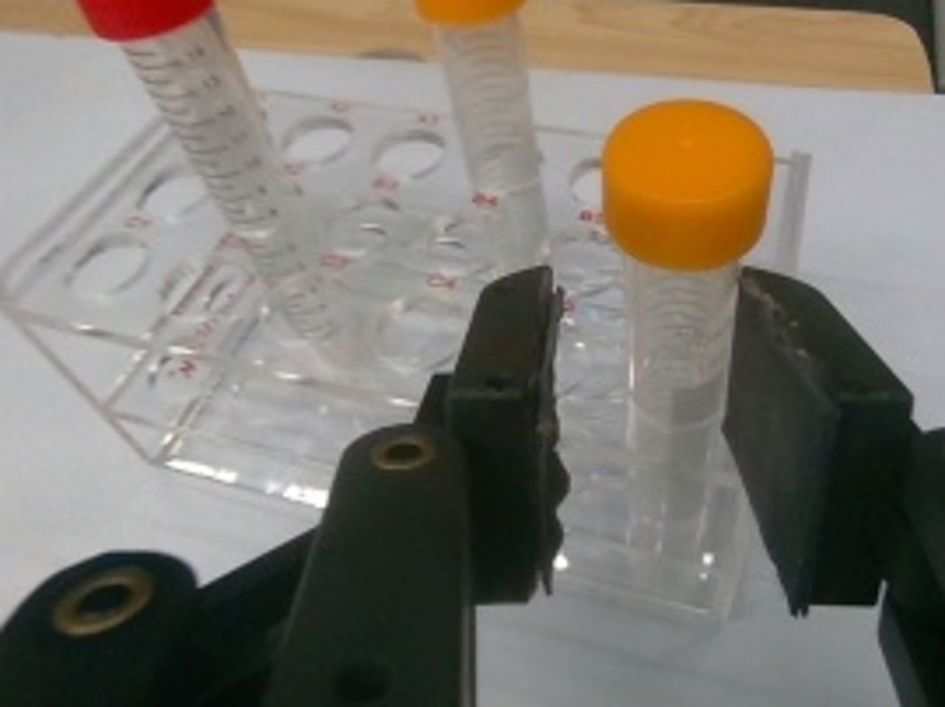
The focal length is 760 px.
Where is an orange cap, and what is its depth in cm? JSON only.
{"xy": [687, 162], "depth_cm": 8.9}
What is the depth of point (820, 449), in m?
0.07
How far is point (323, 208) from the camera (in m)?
0.17
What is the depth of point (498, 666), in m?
0.17
